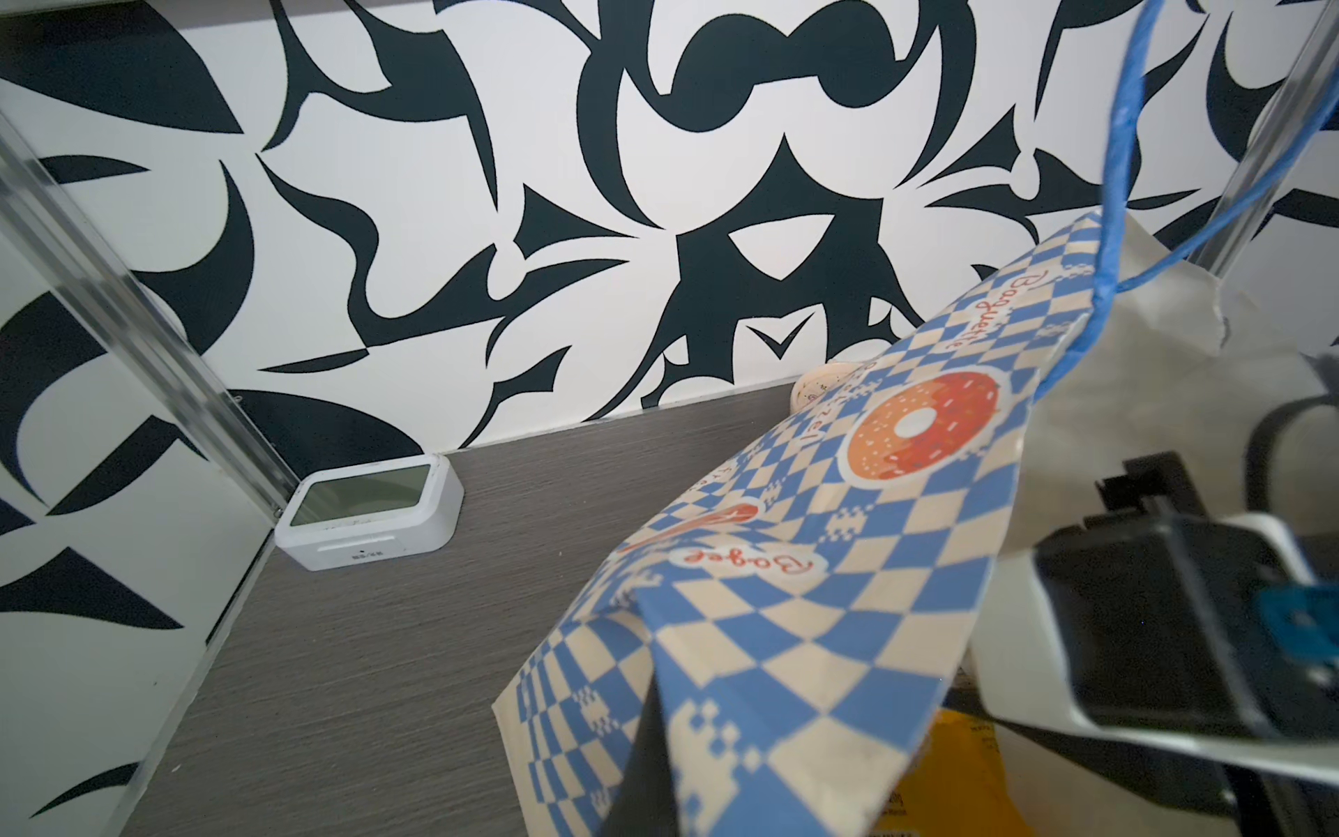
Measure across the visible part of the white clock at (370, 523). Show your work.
True span ≈ 8.5 cm
Opposite edges: (361, 465), (376, 560)
Span in the image = √((376 − 361)² + (560 − 465)²) = 96 px
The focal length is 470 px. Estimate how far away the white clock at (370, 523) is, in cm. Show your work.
Depth = focal length × true span / span in the image = 470 × 8.5 / 96 = 41.6 cm
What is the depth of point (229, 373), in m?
0.460
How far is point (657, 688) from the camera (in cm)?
7.1
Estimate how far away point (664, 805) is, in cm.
6.2
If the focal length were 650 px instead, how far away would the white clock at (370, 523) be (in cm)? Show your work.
Depth = focal length × true span / span in the image = 650 × 8.5 / 96 = 57.6 cm
